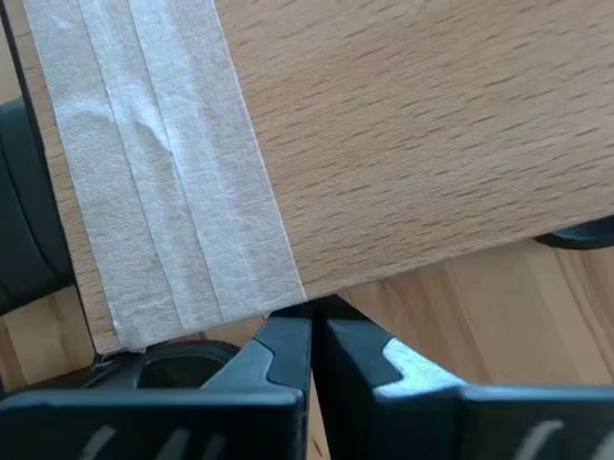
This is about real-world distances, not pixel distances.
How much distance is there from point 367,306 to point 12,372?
0.771 feet

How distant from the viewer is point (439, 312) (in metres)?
0.221

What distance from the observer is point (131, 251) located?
0.086 metres

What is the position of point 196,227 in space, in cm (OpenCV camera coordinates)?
(-2.3, -0.1, 8.6)

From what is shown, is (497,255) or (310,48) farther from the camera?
(497,255)

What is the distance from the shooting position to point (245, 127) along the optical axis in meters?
0.086

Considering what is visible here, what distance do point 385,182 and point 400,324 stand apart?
0.515ft

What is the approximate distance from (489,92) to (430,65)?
0.012 metres

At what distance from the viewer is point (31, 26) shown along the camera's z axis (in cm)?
9.0

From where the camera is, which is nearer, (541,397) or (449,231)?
(541,397)

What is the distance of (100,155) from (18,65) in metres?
0.032

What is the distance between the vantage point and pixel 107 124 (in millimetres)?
87

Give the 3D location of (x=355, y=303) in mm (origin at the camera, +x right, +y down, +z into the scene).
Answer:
(26, 39, 228)

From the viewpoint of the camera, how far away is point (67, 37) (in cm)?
9.0

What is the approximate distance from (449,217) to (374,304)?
0.497ft

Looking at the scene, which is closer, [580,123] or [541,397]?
[541,397]

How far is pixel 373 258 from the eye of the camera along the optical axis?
3.23 inches

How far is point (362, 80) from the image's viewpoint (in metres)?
0.084

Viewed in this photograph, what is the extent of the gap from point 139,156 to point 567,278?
20.9 centimetres

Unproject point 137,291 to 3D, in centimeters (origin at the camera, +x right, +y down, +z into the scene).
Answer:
(-3.6, 1.3, 8.5)

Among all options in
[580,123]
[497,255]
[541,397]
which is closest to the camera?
[541,397]

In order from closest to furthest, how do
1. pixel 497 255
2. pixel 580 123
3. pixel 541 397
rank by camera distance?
1. pixel 541 397
2. pixel 580 123
3. pixel 497 255

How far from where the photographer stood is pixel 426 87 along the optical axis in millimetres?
82
